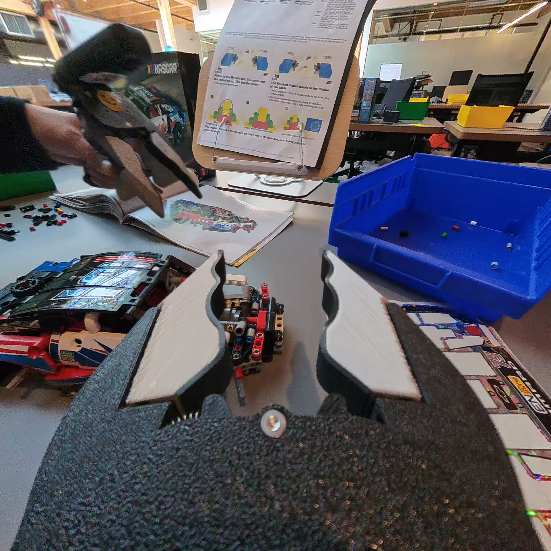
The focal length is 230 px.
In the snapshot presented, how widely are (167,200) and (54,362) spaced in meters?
0.346

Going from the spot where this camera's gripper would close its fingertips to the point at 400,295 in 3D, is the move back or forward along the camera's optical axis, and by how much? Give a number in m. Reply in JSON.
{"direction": "forward", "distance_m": 0.121}

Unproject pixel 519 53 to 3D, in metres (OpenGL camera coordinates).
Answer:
(4.260, 3.879, -4.035)

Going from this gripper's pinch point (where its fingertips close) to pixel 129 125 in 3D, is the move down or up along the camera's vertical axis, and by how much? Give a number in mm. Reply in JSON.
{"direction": "up", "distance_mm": 173}

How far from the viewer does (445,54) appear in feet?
14.562

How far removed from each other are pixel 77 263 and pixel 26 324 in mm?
66

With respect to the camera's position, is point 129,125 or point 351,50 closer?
point 129,125

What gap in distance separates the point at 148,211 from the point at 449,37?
7.222m

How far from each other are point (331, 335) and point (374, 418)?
1.00 inches

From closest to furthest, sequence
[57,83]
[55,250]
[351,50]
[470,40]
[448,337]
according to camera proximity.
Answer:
[448,337]
[57,83]
[55,250]
[351,50]
[470,40]

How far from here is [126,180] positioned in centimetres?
27.5

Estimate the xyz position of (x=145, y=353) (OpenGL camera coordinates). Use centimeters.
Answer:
(-4.0, -2.4, -7.2)

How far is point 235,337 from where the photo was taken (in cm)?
19.2

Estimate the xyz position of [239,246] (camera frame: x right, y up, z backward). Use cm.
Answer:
(-5.6, 4.6, -35.9)

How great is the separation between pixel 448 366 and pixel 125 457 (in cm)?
8.5

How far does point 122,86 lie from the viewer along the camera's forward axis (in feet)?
1.960

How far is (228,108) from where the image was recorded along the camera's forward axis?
1.642 ft

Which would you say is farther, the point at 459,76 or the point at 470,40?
the point at 470,40

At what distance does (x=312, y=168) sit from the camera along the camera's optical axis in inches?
18.48

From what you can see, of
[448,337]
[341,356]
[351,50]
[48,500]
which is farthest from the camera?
[351,50]

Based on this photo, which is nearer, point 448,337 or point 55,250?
point 448,337

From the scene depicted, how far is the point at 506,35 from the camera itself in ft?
13.388

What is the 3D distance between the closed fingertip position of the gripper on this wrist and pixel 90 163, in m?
0.319

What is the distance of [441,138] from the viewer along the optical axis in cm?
330.1

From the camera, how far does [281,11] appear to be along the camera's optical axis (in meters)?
0.472

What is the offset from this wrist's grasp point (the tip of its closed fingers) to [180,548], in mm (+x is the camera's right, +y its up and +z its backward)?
(-15, -57, 116)

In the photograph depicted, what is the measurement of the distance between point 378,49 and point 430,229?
21.648 feet
